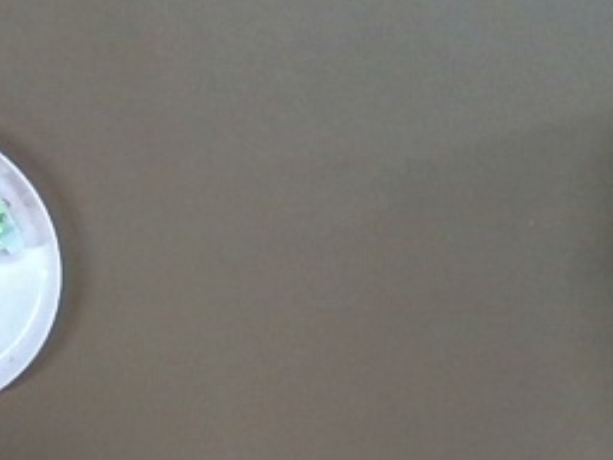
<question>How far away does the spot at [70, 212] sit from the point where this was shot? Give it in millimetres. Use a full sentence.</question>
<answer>The estimated depth of the spot at [70, 212] from the camera is 568 mm.</answer>
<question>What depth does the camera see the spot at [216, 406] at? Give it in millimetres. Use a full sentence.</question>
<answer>The camera sees the spot at [216, 406] at a depth of 601 mm.</answer>
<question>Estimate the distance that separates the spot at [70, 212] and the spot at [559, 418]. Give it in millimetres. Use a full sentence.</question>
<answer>The actual distance between the spot at [70, 212] and the spot at [559, 418] is close to 345 mm.</answer>
